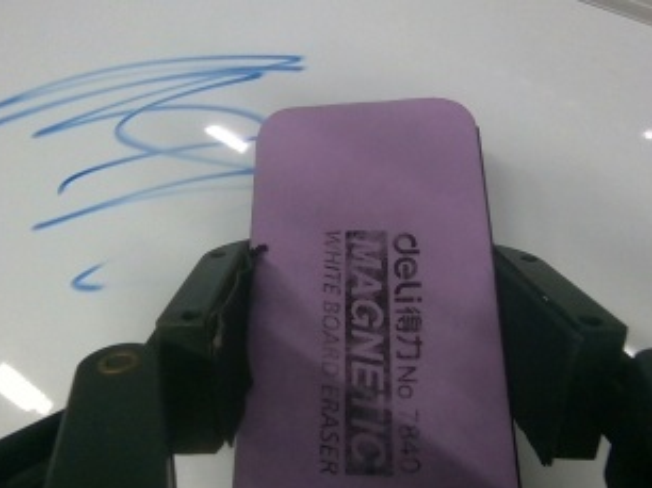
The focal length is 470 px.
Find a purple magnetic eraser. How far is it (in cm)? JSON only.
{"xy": [376, 431], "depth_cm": 7.9}
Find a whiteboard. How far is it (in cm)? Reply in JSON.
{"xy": [60, 188], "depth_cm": 14.1}
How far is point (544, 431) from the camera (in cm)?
7.4
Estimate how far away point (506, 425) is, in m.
0.08
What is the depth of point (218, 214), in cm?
13.4
